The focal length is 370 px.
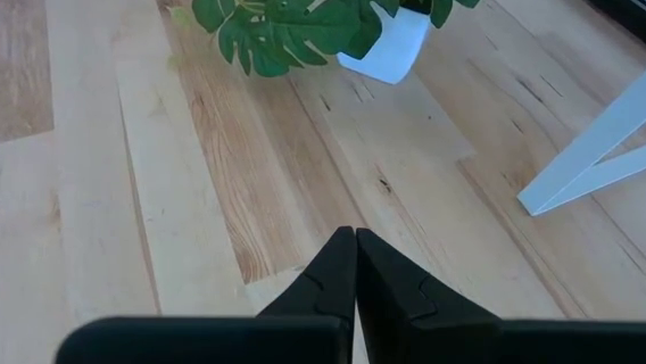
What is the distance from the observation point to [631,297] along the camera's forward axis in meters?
0.209

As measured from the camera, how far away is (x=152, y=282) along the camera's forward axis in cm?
19.5

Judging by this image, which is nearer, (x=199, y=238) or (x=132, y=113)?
(x=199, y=238)

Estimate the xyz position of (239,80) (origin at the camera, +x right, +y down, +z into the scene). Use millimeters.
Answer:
(-63, -77, 280)

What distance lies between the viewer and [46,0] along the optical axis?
31.7 cm

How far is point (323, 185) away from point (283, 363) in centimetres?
20.0

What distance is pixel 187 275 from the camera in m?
0.198

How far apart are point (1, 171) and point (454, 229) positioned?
27.9 centimetres

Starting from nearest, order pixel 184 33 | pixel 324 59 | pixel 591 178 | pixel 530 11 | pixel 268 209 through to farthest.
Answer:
pixel 324 59 → pixel 268 209 → pixel 591 178 → pixel 184 33 → pixel 530 11

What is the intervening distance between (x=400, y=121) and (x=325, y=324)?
0.809 feet

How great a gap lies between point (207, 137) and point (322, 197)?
89 mm

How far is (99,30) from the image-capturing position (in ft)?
0.985

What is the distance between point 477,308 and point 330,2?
6.88 inches

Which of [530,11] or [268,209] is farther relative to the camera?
[530,11]

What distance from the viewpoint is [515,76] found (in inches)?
11.93

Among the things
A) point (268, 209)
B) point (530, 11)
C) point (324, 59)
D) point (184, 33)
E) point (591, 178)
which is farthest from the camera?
point (530, 11)

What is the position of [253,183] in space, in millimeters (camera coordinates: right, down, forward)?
(-44, 1, 233)

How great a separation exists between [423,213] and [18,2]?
1.229ft

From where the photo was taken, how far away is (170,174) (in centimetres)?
23.2

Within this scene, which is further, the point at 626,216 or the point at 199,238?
the point at 626,216

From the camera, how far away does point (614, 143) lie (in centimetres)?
17.0

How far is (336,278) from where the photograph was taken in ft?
0.236

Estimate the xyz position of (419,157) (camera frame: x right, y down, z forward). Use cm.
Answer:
(6.5, -1.7, 25.2)
